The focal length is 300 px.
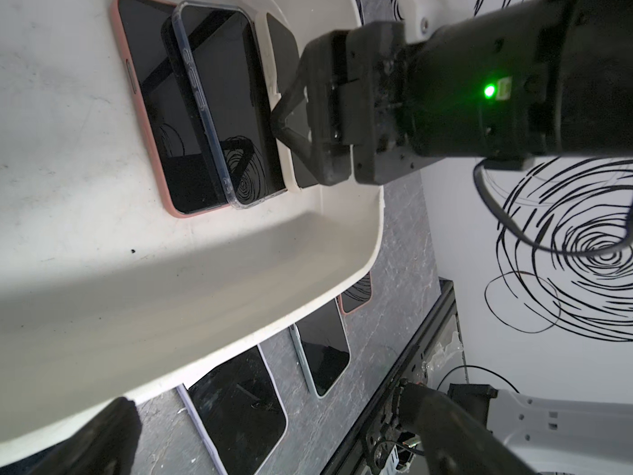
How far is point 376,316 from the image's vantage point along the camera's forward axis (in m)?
0.455

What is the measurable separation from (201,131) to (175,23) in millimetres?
75

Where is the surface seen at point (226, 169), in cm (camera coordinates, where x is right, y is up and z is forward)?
(-7.6, 5.3, 24.3)

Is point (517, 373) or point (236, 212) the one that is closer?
point (236, 212)

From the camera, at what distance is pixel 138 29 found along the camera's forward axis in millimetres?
197

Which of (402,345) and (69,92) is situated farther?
(402,345)

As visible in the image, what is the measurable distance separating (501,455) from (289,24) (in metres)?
0.326

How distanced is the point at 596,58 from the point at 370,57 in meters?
0.074

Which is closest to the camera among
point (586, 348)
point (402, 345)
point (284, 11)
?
point (284, 11)

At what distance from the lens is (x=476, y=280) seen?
0.673m

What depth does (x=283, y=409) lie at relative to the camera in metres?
0.291

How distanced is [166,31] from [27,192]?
0.472ft

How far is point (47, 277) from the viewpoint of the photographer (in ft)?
0.521

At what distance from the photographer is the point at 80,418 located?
0.115m

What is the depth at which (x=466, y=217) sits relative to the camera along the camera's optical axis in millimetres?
645

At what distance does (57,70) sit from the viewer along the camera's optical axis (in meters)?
0.166

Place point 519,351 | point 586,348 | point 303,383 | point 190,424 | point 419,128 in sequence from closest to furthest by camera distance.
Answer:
point 419,128 < point 190,424 < point 303,383 < point 586,348 < point 519,351

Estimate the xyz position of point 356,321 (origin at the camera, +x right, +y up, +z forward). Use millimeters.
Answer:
(49, -105, 413)

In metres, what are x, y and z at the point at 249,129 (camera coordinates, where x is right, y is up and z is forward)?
(-0.061, 0.090, 0.264)

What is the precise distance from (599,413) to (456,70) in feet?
1.119

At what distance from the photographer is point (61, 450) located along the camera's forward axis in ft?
0.208

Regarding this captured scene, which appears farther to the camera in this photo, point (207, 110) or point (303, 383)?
point (303, 383)

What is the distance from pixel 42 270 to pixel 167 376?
0.099 meters
